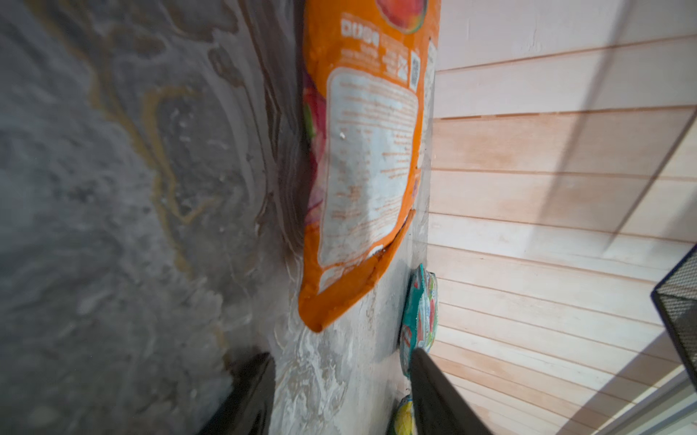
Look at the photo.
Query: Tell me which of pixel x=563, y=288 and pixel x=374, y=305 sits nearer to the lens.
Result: Pixel x=374, y=305.
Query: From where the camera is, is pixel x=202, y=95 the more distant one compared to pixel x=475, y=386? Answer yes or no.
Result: No.
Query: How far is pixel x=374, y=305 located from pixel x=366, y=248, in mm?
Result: Approximately 120 mm.
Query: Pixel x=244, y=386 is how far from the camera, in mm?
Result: Approximately 74 mm.
